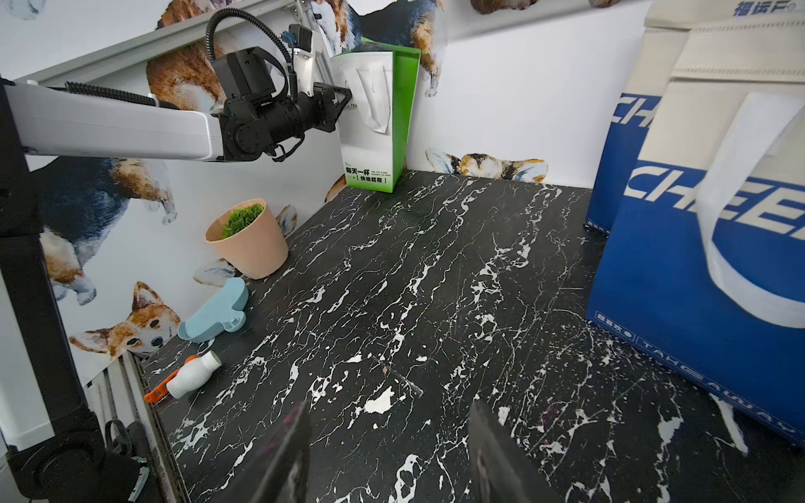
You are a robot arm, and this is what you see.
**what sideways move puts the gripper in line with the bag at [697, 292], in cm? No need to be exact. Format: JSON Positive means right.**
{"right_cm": 25}

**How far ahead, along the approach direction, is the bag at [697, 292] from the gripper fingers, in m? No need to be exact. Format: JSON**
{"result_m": 0.14}

